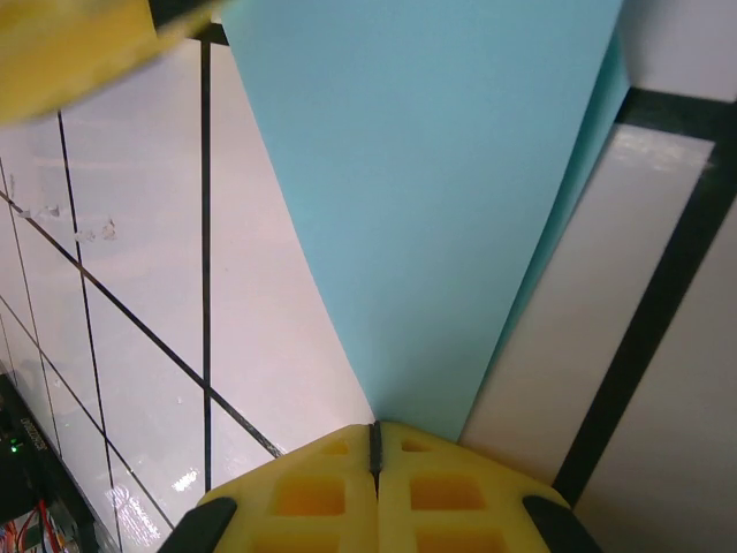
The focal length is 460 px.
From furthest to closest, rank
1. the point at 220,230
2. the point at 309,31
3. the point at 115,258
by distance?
the point at 115,258, the point at 220,230, the point at 309,31

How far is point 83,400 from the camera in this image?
9.99 inches

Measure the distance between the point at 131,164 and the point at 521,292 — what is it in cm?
12.6

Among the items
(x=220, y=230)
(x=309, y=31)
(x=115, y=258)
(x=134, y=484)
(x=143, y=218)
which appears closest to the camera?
(x=309, y=31)

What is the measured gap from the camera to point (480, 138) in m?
0.064

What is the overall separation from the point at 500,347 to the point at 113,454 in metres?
0.244

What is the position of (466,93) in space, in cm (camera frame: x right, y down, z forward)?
(1.4, -2.6, 6.4)

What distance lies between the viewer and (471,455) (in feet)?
0.245

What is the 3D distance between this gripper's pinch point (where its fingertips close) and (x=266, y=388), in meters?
0.040

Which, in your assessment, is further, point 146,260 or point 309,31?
point 146,260

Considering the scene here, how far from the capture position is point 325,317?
9.7 cm

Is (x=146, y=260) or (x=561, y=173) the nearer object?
(x=561, y=173)

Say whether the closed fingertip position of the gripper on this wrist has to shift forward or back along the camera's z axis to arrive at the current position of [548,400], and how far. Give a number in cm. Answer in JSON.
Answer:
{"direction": "back", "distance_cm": 2.5}

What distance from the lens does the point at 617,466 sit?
0.208 feet

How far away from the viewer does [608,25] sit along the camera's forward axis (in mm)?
51

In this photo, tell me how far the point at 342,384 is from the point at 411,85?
0.201 ft

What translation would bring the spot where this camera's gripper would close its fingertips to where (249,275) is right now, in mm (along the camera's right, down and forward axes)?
(-31, -36, 19)

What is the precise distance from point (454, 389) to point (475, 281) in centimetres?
2.0

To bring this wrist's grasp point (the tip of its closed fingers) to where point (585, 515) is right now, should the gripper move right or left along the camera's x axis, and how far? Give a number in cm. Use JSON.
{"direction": "right", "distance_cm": 3.1}

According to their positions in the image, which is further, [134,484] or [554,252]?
[134,484]

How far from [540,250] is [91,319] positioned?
0.208 m

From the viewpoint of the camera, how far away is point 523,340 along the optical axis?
0.068 m

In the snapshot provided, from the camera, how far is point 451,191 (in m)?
0.069

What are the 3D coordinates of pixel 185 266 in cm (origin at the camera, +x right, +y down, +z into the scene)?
(-5.3, -0.4, 13.3)

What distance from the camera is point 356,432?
0.277ft

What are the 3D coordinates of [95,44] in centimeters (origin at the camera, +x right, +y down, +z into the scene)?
(-5.0, -4.3, 8.3)

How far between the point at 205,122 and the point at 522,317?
8.5 cm
